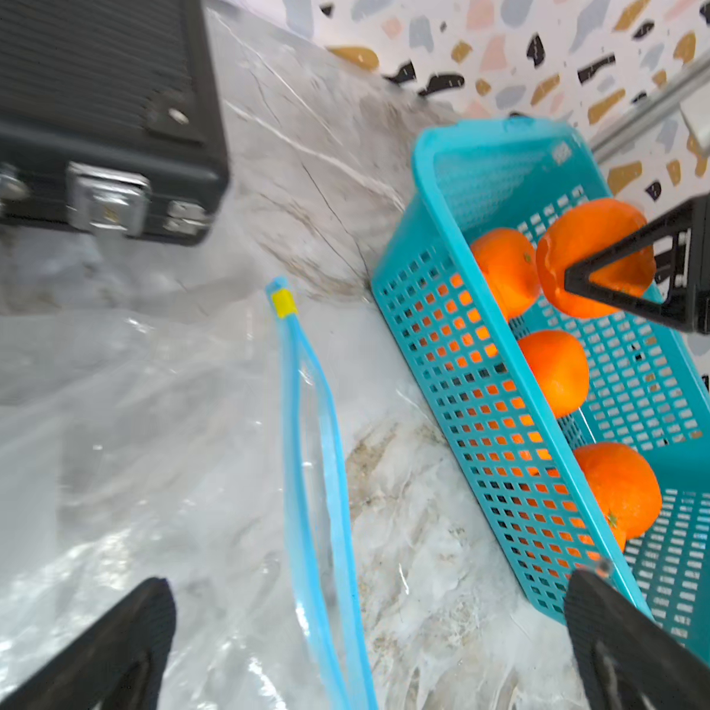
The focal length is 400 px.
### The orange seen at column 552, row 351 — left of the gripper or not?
no

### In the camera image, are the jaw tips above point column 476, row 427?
no

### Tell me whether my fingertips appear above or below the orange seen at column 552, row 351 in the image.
below

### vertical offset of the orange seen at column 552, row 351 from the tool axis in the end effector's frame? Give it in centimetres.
down: 4.2 cm

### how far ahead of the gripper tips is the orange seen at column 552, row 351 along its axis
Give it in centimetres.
22.4 cm

